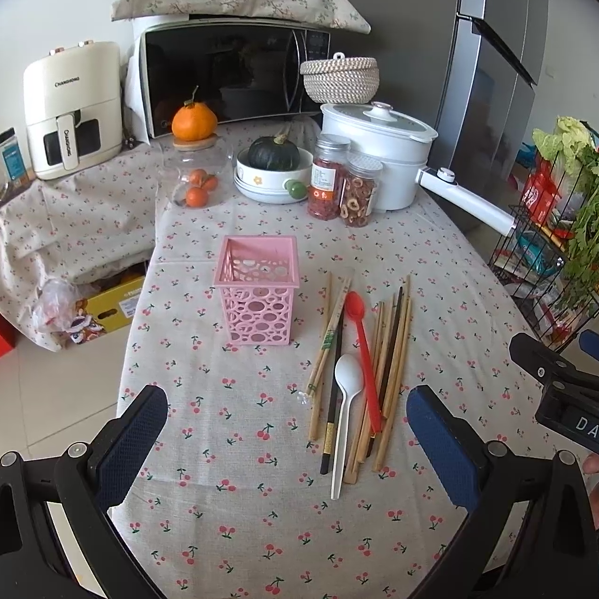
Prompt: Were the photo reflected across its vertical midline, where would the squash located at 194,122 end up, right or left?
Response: Right

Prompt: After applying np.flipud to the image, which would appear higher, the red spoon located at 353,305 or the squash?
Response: The red spoon

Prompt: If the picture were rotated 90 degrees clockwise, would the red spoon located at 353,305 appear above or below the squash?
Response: Below

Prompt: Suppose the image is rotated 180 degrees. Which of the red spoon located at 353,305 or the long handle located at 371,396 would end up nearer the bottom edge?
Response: The red spoon

